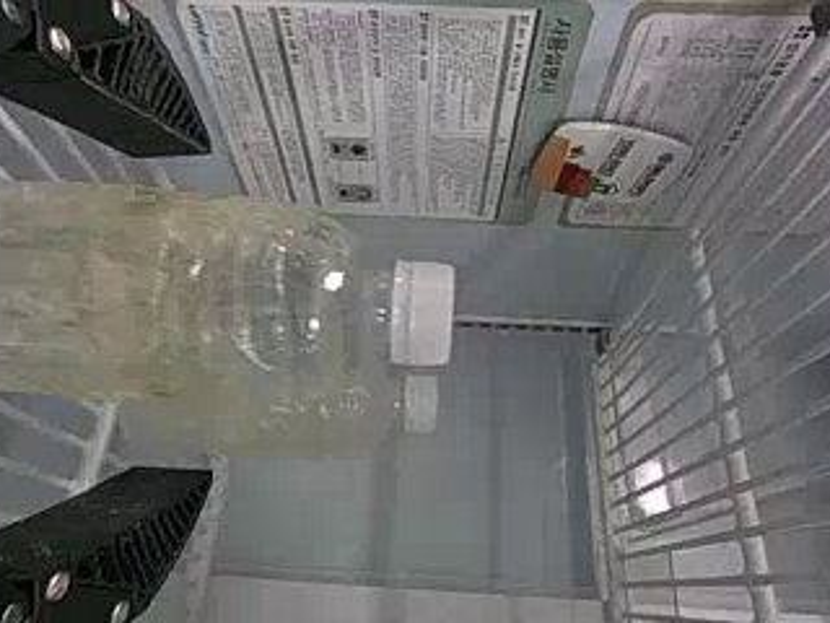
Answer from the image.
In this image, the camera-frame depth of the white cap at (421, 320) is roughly 15.7cm.
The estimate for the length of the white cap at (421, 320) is 2.9cm.
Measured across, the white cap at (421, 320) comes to 1.7cm.
